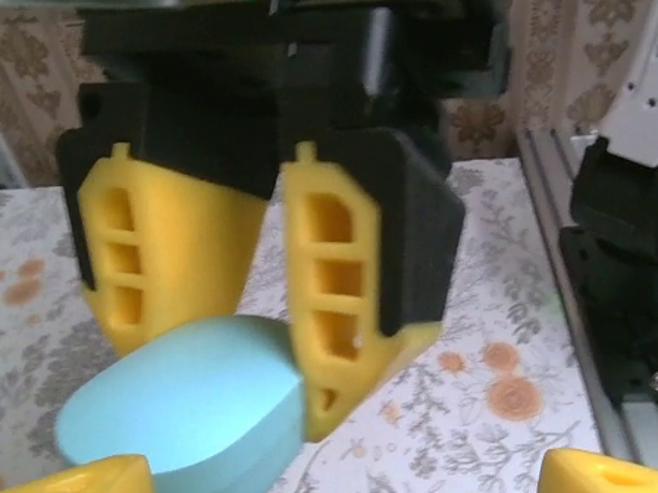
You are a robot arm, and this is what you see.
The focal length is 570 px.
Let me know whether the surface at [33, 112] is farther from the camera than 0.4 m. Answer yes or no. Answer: Yes.
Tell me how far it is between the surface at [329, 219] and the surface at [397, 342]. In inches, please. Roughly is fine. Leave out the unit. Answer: 1
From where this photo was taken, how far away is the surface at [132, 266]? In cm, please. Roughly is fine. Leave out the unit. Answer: 14
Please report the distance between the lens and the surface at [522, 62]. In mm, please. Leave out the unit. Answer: 670
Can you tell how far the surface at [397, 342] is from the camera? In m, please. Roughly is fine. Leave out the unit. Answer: 0.11
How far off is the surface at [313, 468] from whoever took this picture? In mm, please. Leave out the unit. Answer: 392
